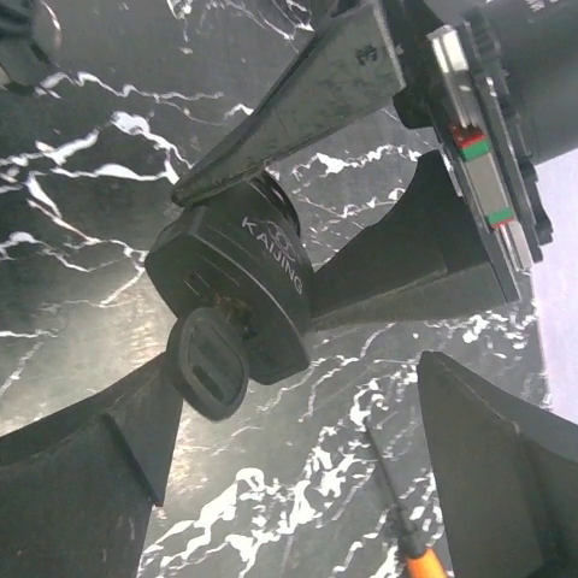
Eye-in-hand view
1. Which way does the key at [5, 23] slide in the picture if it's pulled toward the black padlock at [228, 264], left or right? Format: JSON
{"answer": "right"}
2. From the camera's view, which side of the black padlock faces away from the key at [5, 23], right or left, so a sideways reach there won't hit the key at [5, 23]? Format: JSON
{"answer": "right"}
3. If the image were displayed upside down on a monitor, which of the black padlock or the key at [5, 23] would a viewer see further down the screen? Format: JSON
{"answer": "the key"}
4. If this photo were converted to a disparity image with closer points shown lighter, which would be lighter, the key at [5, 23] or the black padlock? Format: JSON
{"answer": "the black padlock"}
